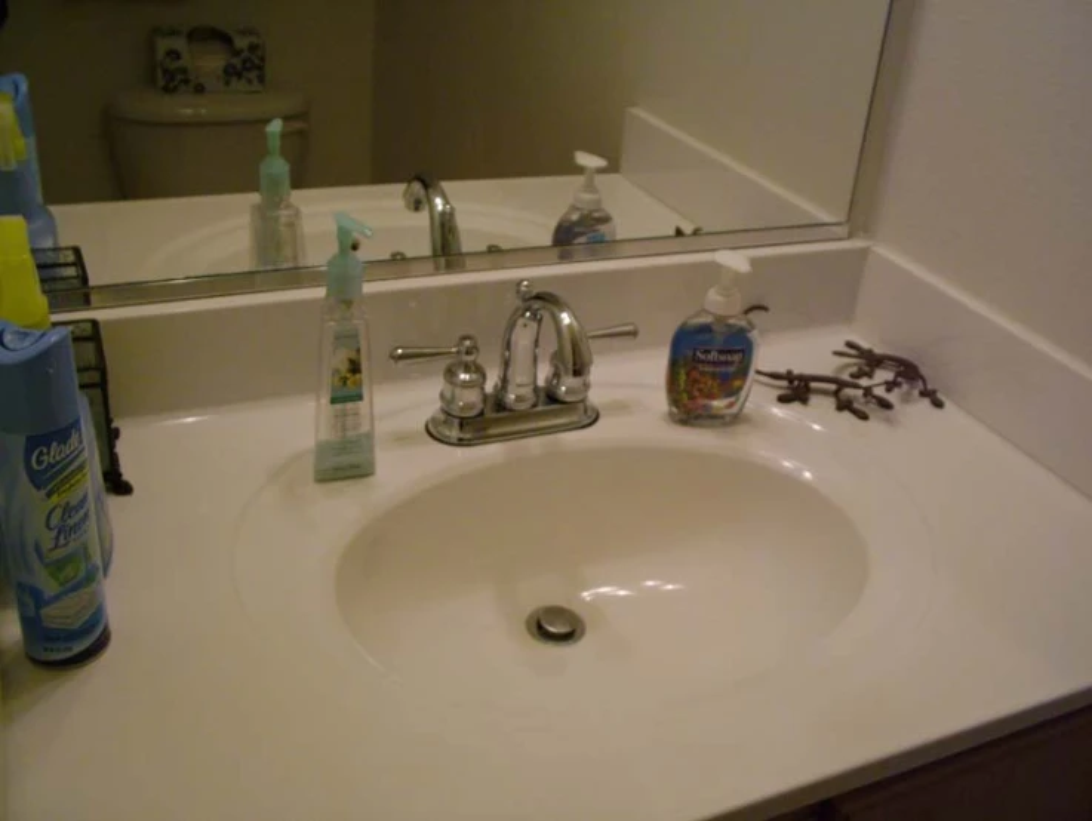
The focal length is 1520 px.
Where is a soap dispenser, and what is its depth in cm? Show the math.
Position in the image: (344, 366)
Edges: (344, 476), (347, 215)
Apparent size = sqrt((347 - 344)^2 + (476 - 215)^2) = 261 px
True size ≈ 18.2 cm
Depth = focal length * true size / apparent size = 1520 * 18.2 / 261 = 106.0 cm
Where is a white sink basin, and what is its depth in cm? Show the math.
Position in the image: (590, 550)
Edges: (240, 580), (928, 544)
Apparent size = sqrt((928 - 240)^2 + (580 - 544)^2) = 689 px
True size ≈ 51.0 cm
Depth = focal length * true size / apparent size = 1520 * 51.0 / 689 = 112.5 cm
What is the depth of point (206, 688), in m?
0.924
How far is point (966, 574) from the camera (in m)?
1.053
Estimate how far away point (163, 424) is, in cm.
113.4
